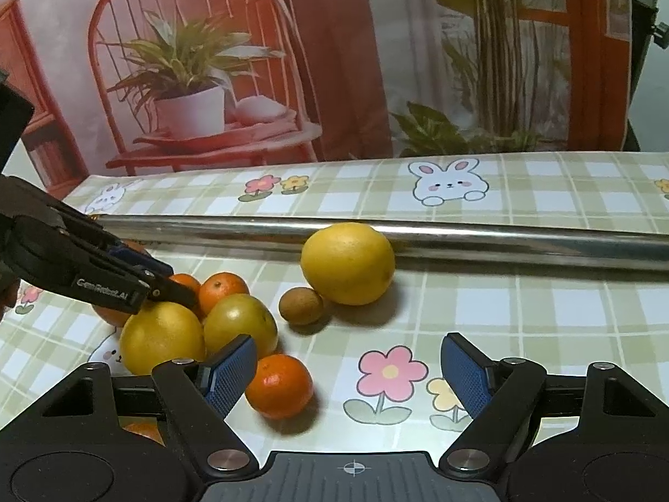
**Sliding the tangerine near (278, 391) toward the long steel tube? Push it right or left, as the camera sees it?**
right

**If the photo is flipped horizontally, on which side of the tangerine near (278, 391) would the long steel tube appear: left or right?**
left

